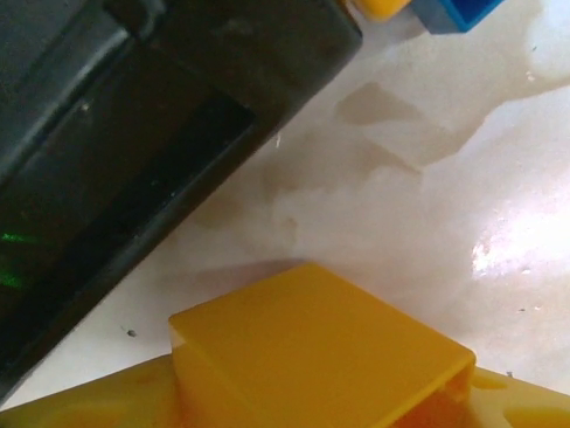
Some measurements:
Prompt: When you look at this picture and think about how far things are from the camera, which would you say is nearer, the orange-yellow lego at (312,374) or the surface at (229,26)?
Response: the surface at (229,26)

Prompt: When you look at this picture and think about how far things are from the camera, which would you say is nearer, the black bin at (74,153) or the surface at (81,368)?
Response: the black bin at (74,153)

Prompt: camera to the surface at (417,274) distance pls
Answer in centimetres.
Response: 9.7 cm

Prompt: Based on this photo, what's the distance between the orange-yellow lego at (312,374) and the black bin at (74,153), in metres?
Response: 0.043 m

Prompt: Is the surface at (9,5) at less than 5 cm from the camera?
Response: no

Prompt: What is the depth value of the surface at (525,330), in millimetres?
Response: 100 mm

